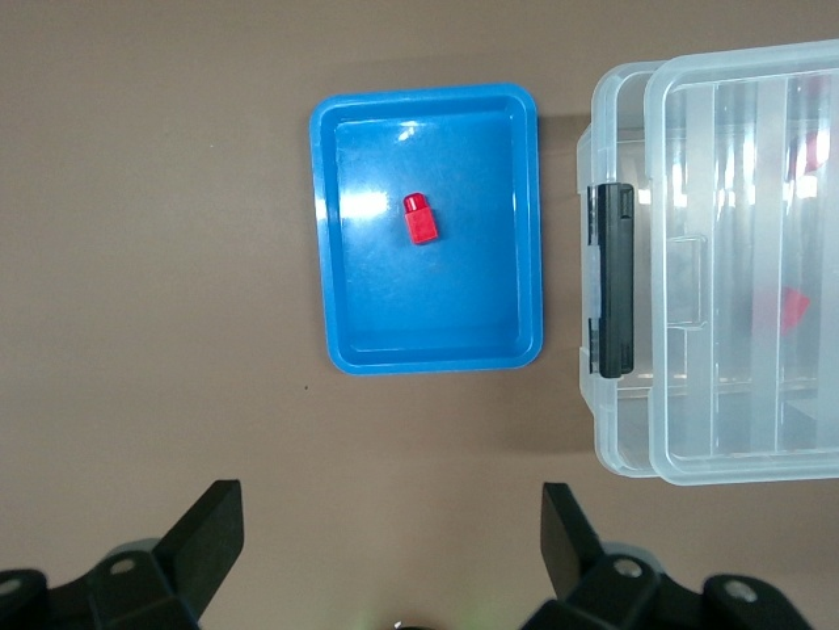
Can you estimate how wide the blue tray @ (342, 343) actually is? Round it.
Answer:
27 centimeters
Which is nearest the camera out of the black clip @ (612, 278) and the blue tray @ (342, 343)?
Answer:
the black clip
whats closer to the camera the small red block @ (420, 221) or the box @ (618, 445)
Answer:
the box
